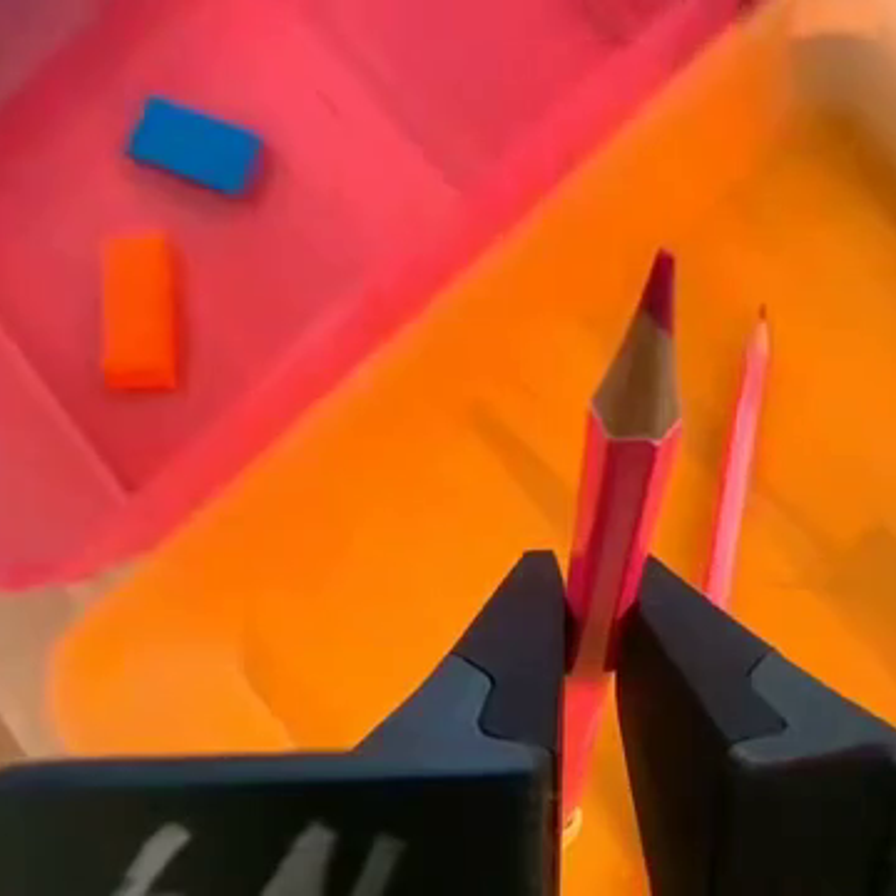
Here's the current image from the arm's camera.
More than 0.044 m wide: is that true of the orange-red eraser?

Nope.

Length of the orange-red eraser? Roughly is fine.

0.05 m.

